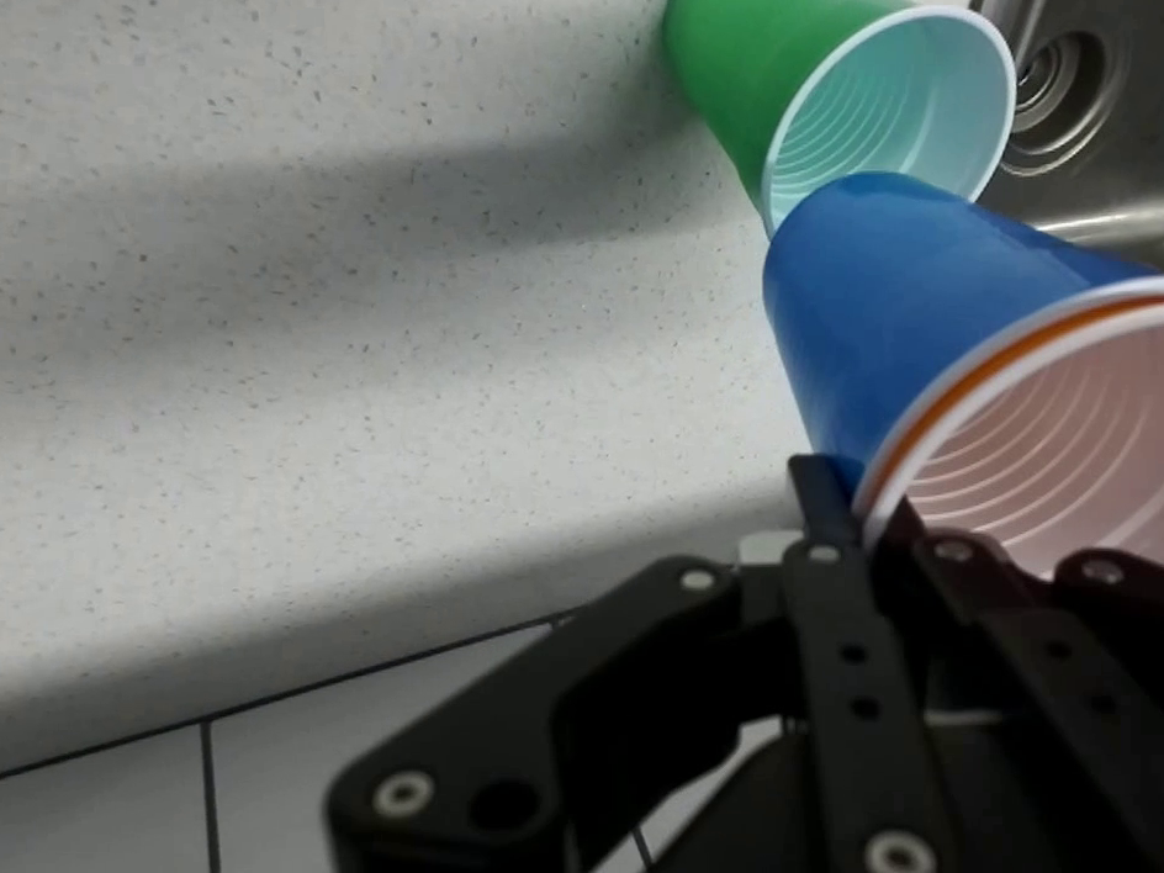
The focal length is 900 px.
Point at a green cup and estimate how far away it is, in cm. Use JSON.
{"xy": [861, 81], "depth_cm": 32.0}
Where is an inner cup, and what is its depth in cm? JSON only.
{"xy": [899, 110], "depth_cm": 32.1}
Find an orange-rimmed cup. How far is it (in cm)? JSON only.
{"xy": [1091, 402], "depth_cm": 20.9}
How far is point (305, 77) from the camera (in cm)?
31.4
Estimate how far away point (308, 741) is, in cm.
54.2
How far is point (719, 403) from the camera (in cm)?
51.5
